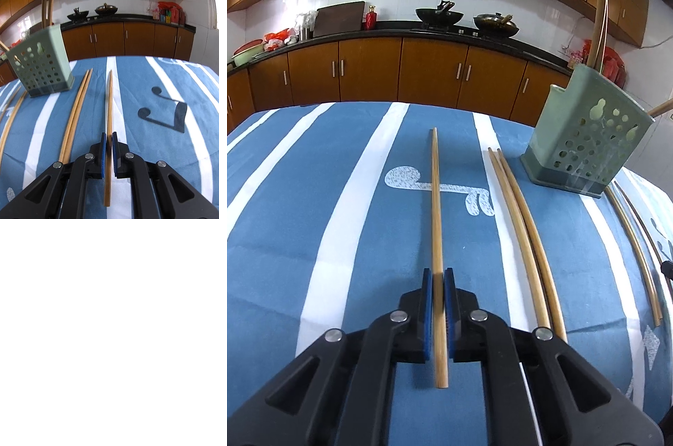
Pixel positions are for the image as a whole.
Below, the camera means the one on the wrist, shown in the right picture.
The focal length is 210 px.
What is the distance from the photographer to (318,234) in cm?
13.5

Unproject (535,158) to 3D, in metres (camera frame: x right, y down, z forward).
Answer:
(0.100, -0.074, 0.222)

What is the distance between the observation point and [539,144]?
213mm

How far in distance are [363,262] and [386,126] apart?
0.637 feet

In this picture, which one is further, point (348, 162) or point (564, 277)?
point (348, 162)

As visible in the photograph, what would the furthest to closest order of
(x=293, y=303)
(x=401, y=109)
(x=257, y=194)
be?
(x=401, y=109)
(x=257, y=194)
(x=293, y=303)

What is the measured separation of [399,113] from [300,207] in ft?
0.677

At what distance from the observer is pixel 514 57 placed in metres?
0.953

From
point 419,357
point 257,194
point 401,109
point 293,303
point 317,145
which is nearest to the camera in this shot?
point 419,357

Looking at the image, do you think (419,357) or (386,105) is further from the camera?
(386,105)

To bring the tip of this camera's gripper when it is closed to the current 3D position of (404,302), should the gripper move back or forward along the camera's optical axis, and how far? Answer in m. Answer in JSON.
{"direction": "back", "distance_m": 0.043}

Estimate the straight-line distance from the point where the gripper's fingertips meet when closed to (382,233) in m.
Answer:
0.052

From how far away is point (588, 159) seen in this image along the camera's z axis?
0.197 metres

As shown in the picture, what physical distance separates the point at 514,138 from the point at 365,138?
21.2 cm

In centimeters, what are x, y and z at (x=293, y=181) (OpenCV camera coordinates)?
(-15.1, -4.0, 16.1)

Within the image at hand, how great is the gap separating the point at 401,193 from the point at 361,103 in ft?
0.743

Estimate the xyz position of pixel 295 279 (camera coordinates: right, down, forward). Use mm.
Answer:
(-103, 38, 110)

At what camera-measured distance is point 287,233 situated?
0.128 m

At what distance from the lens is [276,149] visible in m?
0.187

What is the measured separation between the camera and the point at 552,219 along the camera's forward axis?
0.636 ft

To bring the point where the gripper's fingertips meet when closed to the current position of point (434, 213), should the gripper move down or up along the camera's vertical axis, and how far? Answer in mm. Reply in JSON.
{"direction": "up", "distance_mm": 43}

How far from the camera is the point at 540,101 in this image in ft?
3.910

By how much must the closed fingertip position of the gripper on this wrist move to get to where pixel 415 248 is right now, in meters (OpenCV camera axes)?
(-0.017, -0.018, 0.015)

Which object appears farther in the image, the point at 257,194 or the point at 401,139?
the point at 401,139

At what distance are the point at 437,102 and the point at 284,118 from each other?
114.6 cm

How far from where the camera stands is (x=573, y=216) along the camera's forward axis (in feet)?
0.673

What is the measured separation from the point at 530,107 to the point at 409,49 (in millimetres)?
882
